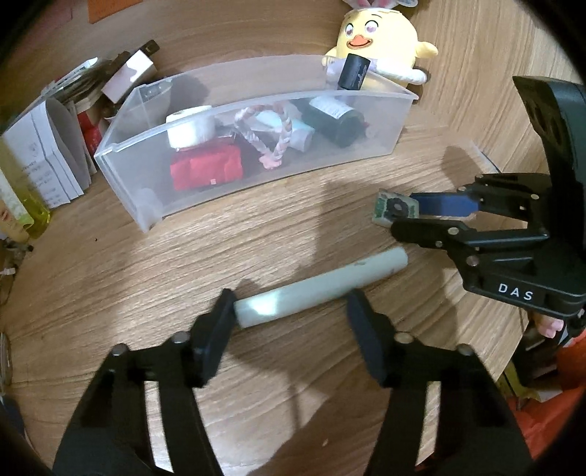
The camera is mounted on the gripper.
| sensor-to-surface at [150, 293] distance | 12.4 centimeters |
| the surface at [418, 222] depth estimate | 13.0 centimeters |
| depth of the surface at [274, 119] | 13.3 centimeters |
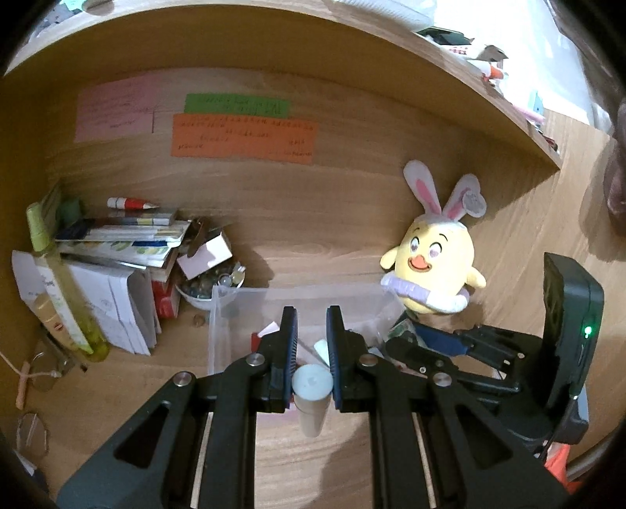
| sensor-to-surface at [314, 163] distance | 34.9 centimeters |
| the surface at [321, 213] depth estimate | 40.0 centimeters |
| depth of the surface at [438, 356] | 14.2 centimeters |
